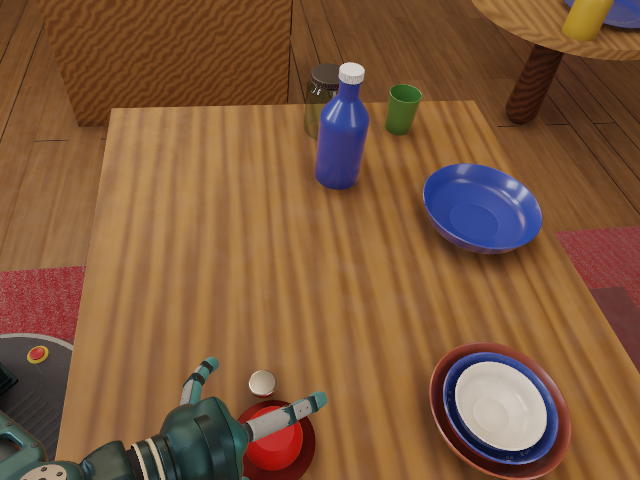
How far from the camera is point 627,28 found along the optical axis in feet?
6.314

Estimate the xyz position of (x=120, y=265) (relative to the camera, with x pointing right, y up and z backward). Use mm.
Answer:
(-330, -42, -842)

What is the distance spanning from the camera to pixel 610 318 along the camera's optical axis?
5.744 feet

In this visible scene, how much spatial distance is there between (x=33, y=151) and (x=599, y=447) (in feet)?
7.101

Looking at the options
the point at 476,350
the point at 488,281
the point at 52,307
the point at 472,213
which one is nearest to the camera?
the point at 476,350

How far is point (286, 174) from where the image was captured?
102.2 cm

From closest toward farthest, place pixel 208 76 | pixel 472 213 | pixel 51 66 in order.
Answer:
pixel 472 213, pixel 208 76, pixel 51 66

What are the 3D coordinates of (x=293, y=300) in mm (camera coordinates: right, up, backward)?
(-43, -98, -827)

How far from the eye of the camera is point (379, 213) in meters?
0.974

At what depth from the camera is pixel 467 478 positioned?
2.198 feet

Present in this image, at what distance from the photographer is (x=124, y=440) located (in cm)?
66.3

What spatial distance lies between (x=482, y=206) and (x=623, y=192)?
1.596 m

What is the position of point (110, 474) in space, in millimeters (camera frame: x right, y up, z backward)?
(-173, -193, -420)

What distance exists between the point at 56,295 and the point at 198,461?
1374 mm

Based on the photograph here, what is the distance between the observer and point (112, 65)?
2010 millimetres

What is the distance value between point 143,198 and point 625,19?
6.474 feet

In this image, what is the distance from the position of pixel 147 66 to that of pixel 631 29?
6.133ft

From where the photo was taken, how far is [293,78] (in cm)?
258.7

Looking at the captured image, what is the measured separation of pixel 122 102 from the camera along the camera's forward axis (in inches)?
84.23

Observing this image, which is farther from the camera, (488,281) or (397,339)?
(488,281)

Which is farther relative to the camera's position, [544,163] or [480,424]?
[544,163]

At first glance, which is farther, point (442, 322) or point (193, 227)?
point (193, 227)

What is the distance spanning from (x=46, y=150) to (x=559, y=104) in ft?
8.039
